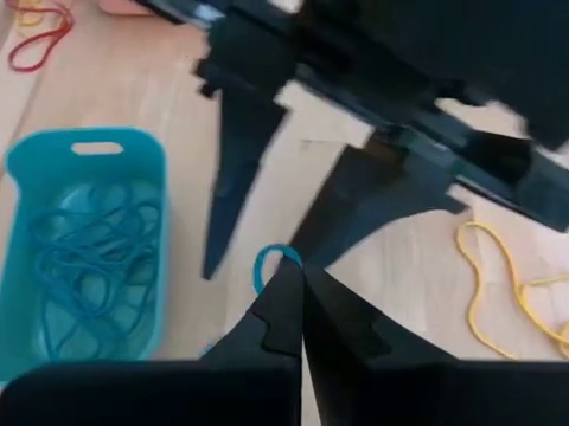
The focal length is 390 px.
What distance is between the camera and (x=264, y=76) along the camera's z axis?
111 millimetres

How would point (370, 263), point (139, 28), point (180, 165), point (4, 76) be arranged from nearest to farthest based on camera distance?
1. point (370, 263)
2. point (180, 165)
3. point (4, 76)
4. point (139, 28)

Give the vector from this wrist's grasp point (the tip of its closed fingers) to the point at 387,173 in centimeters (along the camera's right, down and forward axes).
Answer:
(3.0, -3.3, 2.5)

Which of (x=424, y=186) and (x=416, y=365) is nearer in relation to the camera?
(x=416, y=365)

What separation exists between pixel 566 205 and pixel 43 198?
29.7 centimetres

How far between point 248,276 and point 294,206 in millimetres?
67

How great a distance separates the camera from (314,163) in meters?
0.320

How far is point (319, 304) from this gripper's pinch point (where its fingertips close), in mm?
28

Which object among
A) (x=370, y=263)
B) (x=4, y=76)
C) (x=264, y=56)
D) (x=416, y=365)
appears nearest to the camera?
(x=416, y=365)

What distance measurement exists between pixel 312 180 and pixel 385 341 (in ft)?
0.830

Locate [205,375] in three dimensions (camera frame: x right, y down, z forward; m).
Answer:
(-0.007, 0.015, 0.034)

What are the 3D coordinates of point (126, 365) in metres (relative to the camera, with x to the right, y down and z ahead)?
(-0.015, 0.014, 0.035)

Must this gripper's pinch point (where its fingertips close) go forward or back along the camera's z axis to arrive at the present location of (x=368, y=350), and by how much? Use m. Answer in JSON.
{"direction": "back", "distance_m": 0.047}

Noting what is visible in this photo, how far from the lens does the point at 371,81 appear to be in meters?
0.117

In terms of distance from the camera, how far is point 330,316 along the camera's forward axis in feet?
0.246

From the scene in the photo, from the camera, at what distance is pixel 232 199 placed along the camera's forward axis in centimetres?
13.2

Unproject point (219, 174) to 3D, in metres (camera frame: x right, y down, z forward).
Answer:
(-0.022, -0.013, 0.128)

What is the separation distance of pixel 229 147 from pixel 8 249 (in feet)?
0.633

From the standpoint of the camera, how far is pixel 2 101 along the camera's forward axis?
31.9 centimetres

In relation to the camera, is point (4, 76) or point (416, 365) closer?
point (416, 365)

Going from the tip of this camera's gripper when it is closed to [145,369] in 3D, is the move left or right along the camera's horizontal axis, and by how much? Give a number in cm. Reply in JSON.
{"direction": "left", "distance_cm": 1.7}

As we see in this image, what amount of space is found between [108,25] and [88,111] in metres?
0.105

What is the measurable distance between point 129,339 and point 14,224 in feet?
0.344

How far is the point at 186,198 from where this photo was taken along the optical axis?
0.297 meters

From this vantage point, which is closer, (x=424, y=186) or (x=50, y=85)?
(x=424, y=186)

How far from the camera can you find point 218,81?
10.8 cm

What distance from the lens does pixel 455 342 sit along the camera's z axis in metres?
0.270
